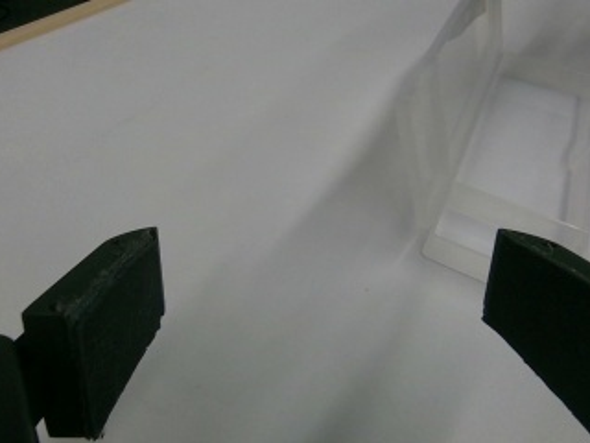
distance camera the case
0.267m
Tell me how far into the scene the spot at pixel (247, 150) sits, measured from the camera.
0.264m
